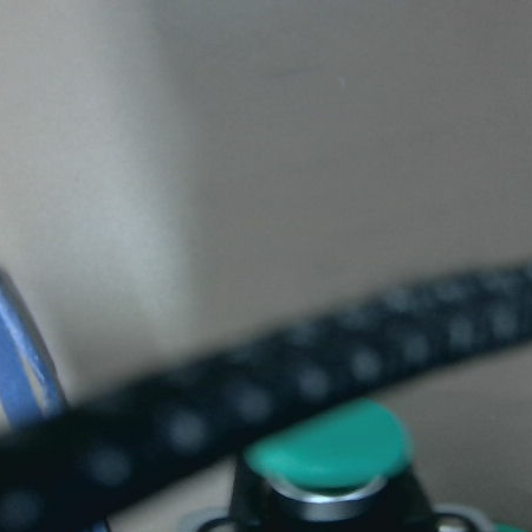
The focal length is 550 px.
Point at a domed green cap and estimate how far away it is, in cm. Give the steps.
Position in the image: (352, 443)
Edge pixels: (261, 475), (404, 428)
Apparent size = √((404 − 261)² + (475 − 428)²) = 151 px
Real size ≈ 3.8 cm
Depth = focal length × real size ÷ apparent size = 550 × 3.8 ÷ 151 = 13.8 cm
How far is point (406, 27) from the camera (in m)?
0.136
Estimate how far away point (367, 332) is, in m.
0.153
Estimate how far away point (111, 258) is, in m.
0.148
